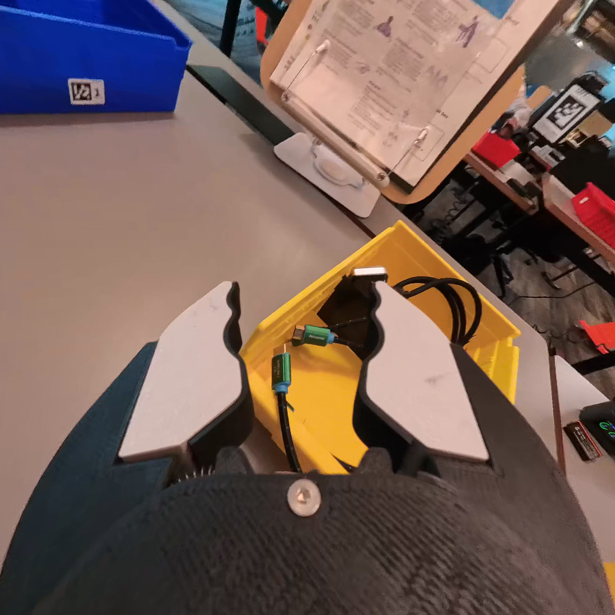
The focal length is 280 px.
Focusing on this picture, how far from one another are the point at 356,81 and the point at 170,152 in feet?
0.966

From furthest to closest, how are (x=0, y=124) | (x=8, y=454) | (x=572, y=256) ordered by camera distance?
(x=572, y=256) > (x=0, y=124) > (x=8, y=454)

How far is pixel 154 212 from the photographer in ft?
1.091

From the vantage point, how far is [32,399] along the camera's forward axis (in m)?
0.199

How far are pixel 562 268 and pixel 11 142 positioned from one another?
15.325 feet

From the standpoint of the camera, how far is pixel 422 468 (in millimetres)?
65

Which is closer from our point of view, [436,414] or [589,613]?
[589,613]

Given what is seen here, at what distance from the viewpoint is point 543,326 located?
2413 millimetres

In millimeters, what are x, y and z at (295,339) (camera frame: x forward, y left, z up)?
(299, 14, -33)

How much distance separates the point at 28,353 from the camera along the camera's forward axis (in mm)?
211

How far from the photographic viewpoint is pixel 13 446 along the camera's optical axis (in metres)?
0.183

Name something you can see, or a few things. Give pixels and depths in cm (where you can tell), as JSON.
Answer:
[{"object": "grey table", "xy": [95, 219], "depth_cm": 29.3}, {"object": "yellow bin", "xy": [491, 314], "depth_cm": 36.8}, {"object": "coiled black cable", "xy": [458, 303]}]

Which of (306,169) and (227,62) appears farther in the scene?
(227,62)

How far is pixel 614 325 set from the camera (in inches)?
100.96

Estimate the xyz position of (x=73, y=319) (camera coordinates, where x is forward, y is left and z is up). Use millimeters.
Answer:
(237, 199, -10)

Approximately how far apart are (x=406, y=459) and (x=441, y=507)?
1.7 centimetres

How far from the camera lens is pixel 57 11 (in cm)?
40.3

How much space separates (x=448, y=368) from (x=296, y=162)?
1.821 feet
